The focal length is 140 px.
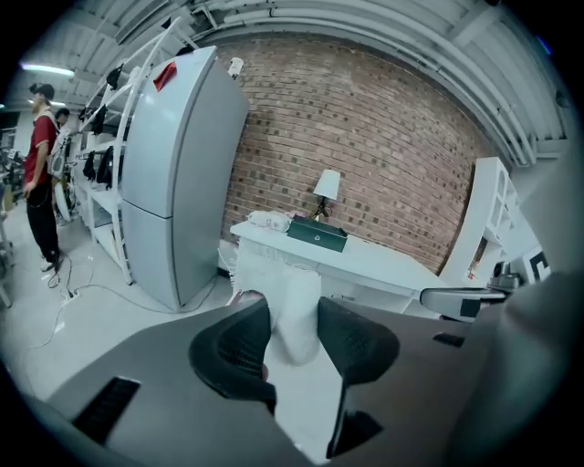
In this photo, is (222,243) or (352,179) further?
(222,243)

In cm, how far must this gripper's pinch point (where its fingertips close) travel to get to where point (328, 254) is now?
44.4

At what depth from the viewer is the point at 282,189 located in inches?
41.37

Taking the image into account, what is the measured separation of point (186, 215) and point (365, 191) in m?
1.238

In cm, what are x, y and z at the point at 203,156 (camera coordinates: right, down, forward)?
(-50.3, -42.7, 63.9)

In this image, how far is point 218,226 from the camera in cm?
108.1

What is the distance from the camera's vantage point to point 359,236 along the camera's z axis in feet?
3.528

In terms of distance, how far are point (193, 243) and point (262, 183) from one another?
672 millimetres

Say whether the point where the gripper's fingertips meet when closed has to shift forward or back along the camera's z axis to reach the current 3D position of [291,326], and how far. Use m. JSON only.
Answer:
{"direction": "back", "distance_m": 0.026}

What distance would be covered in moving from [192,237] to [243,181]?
595 millimetres

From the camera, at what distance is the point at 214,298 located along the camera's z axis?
3.272 ft

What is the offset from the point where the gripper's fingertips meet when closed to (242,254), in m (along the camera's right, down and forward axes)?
(-0.230, 0.045, 0.477)

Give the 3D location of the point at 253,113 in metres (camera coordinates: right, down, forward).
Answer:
(-0.325, -0.986, 0.912)

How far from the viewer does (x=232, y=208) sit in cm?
113.6

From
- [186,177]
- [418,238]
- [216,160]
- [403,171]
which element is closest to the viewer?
[186,177]

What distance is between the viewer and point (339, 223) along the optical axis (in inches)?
42.06

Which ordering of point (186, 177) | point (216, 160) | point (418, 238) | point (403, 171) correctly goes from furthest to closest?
1. point (418, 238)
2. point (403, 171)
3. point (216, 160)
4. point (186, 177)

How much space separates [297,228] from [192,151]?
661 mm

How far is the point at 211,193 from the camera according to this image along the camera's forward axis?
844 millimetres

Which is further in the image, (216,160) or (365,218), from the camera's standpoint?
(365,218)

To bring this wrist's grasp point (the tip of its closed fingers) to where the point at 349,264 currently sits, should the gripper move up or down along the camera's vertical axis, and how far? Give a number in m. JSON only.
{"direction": "down", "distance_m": 0.070}

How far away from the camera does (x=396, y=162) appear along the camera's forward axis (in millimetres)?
887

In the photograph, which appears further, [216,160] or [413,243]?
[413,243]

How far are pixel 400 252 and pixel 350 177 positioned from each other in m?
0.812

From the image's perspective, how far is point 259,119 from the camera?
92.2 centimetres

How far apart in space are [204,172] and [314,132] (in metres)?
0.828

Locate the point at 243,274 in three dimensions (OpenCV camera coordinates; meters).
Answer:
(-0.233, 0.200, 0.618)
